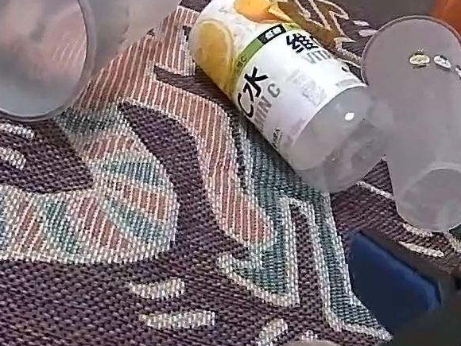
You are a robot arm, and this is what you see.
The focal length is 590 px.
From the camera's view, is it untrue that the smaller frosted cup near (427, 135) is not to the left of the orange-label bottle near (284, 87)? Answer: no
If you edit the photo so the orange-label bottle near (284, 87) and the large frosted cup near (53, 32) trade places, would the orange-label bottle near (284, 87) then be on the left or right of the large frosted cup near (53, 32)? Answer: left
If someone behind the camera can't find the large frosted cup near (53, 32), should I say check to the right or left of the smaller frosted cup near (427, 135)? Answer: left
